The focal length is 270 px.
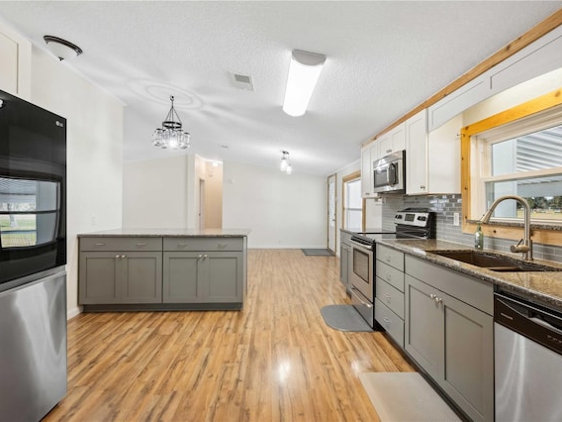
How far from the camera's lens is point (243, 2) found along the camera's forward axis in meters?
1.58

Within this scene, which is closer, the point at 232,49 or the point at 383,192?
the point at 232,49

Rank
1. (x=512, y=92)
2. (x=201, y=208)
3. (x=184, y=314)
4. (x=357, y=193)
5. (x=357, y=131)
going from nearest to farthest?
(x=512, y=92) < (x=184, y=314) < (x=357, y=131) < (x=357, y=193) < (x=201, y=208)

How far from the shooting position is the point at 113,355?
2.19 metres

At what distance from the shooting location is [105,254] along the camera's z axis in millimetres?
3050

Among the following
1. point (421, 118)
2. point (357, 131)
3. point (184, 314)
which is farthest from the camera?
point (357, 131)

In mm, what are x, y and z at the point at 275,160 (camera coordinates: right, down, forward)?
(-124, -1263, 6780)

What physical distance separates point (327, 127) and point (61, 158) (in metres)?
2.91

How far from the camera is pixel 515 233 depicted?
177cm

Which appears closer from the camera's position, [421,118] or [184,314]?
[421,118]

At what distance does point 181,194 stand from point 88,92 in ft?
12.2

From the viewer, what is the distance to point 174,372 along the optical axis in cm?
194

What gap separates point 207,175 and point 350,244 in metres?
6.47

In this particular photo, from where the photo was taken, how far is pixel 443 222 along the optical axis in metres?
2.57

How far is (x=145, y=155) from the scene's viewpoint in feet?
21.5

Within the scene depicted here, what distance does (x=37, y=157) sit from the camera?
1414mm

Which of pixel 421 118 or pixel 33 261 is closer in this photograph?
pixel 33 261

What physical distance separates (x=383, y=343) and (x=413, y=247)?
0.94 meters

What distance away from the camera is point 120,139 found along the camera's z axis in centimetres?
378

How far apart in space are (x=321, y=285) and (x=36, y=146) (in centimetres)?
363

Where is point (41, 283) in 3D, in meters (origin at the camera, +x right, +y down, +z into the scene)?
(-1.27, 0.38, 1.45)

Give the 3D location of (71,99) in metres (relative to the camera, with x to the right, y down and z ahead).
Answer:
(-2.21, -1.18, 2.90)

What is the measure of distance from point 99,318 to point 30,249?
6.40 ft
